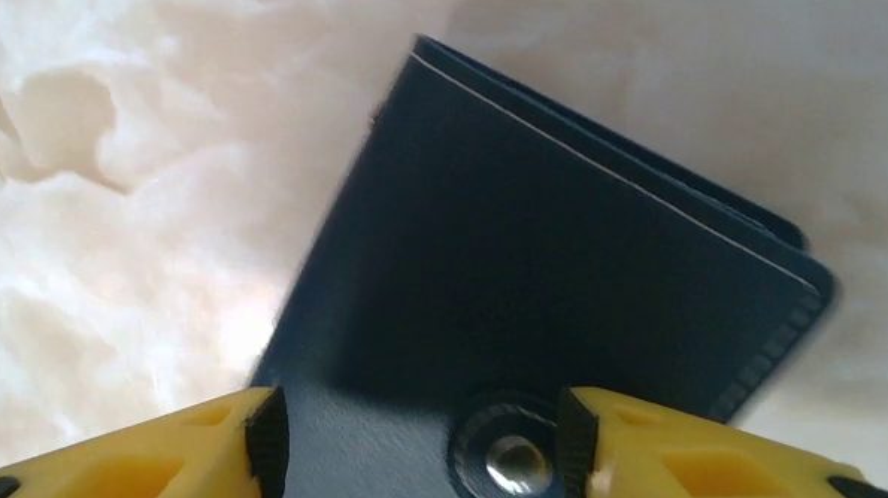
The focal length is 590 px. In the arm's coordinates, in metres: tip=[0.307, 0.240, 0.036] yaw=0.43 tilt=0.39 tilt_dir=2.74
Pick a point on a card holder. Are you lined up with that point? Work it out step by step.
Card holder: pixel (508, 255)
Going straight down, the gripper lands at: (437, 390)
Gap right in the picture ~ 0.011 m
Gap up in the picture ~ 0.025 m
Picture right, in the arm's axes = (cos(yaw), sin(yaw)) = (cos(0.43), sin(0.43)) = (0.909, 0.417)
Picture up, in the arm's axes = (-sin(yaw), cos(yaw)) = (-0.417, 0.909)
Move = gap right * picture right + gap up * picture up = 0.011 * (0.909, 0.417) + 0.025 * (-0.417, 0.909) = (0.000, 0.027) m
New position = tip + move = (0.307, 0.240) + (0.000, 0.027) = (0.307, 0.267) m
Length of the move = sqrt(0.000**2 + 0.027**2) = 0.027 m
Lined up (within 0.02 m)? 0.027 >= 0.02, so no
